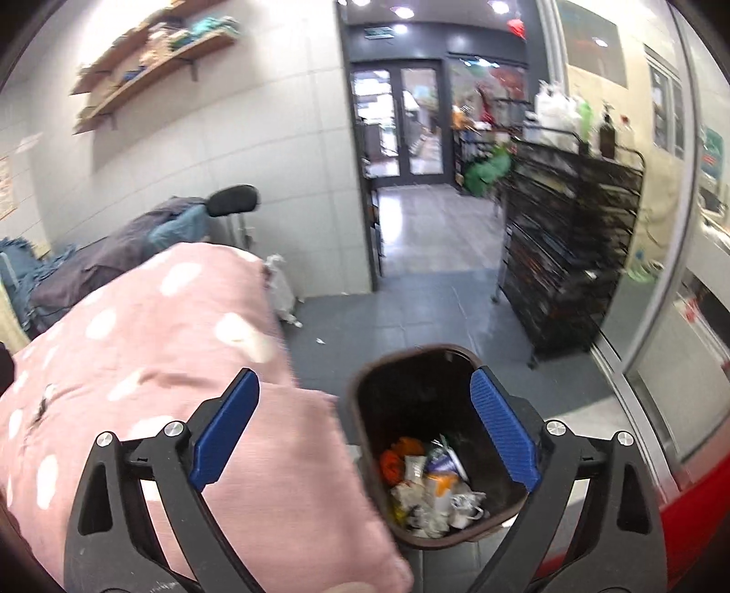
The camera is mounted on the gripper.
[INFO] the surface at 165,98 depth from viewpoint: 91.6 centimeters.
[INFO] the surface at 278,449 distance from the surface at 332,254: 133.1 centimeters.
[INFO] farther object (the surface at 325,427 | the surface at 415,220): The surface at 415,220.
